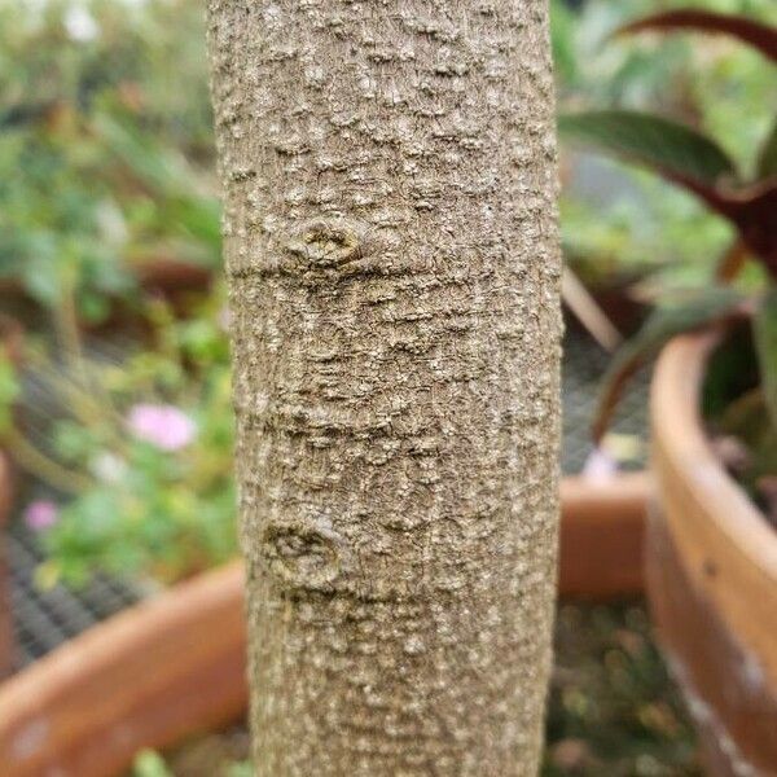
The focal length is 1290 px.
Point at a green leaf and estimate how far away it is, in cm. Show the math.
Location: (650, 144)
Edge pixels: (560, 117), (736, 171)
Size in the image = √((736 - 560)² + (171 - 117)²) = 184 px
Actual size ≈ 5.6 cm
Distance = focal length × actual size / size in the image = 1290 × 5.6 / 184 = 39.3 cm
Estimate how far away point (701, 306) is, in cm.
39.5
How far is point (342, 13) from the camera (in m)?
0.232
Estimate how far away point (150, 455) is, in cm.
49.2
